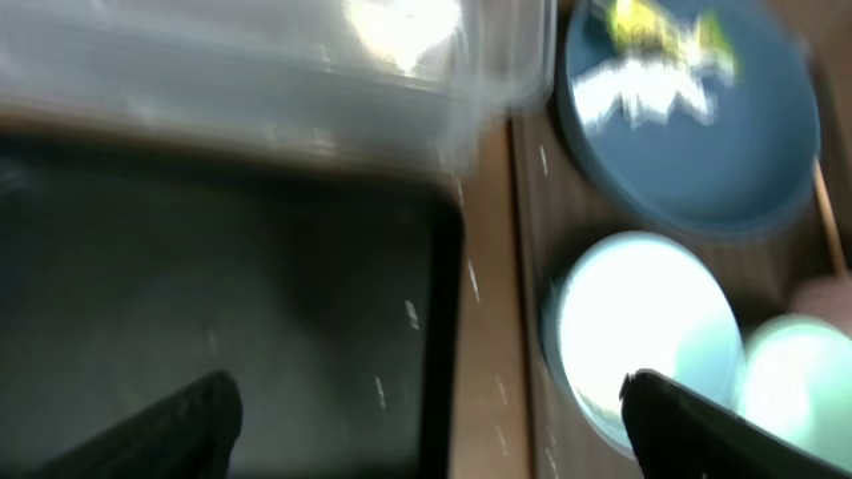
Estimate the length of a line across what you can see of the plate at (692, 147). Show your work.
Real size ≈ 19.0 cm
Opposite edges: (559, 118), (818, 118)
Size in the image = 818 - 559 = 259 px
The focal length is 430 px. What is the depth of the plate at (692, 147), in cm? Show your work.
Distance from the camera = focal length * real size / size in the image = 430 * 19.0 / 259 = 31.5 cm
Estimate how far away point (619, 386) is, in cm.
27.9
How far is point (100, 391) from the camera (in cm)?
22.8
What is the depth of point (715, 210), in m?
0.301
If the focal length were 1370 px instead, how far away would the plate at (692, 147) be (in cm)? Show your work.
Distance from the camera = focal length * real size / size in the image = 1370 * 19.0 / 259 = 100.5 cm
